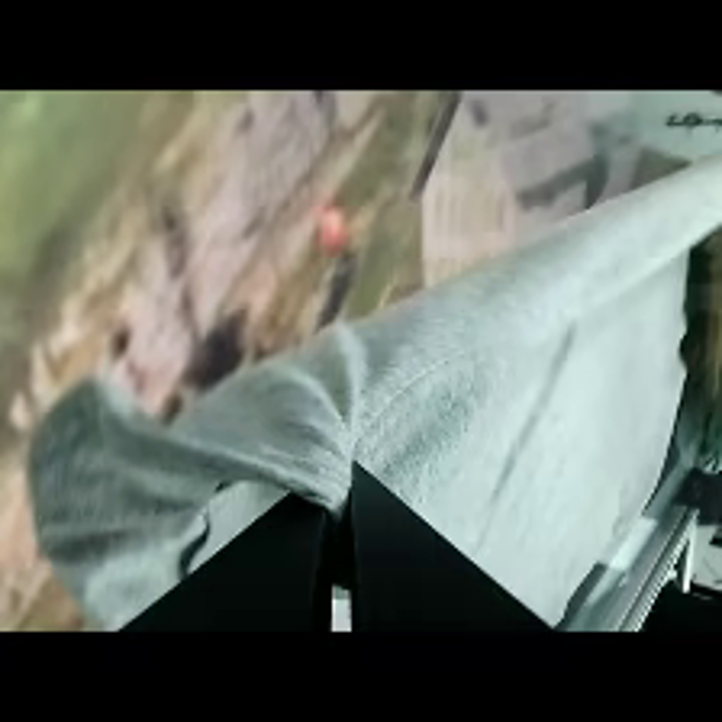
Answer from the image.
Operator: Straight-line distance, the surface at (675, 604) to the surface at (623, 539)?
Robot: 15.2 centimetres
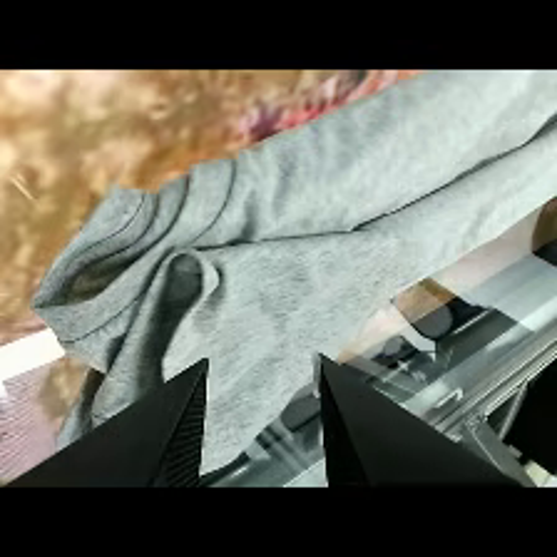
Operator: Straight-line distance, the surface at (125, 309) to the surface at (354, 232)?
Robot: 12.0 centimetres
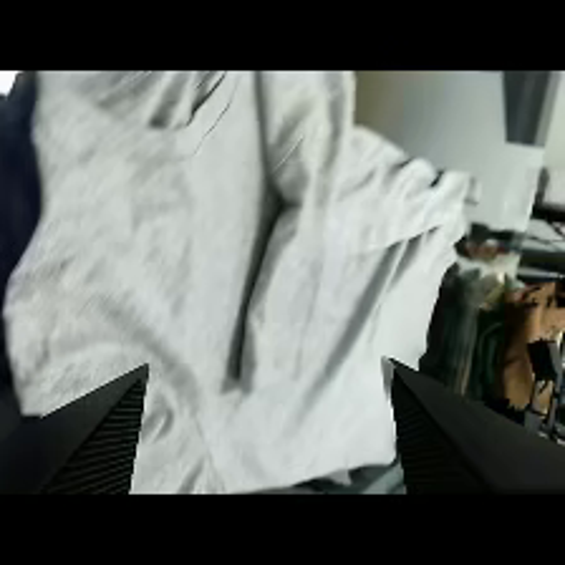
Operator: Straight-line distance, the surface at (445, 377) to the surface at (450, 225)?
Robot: 36.8 centimetres
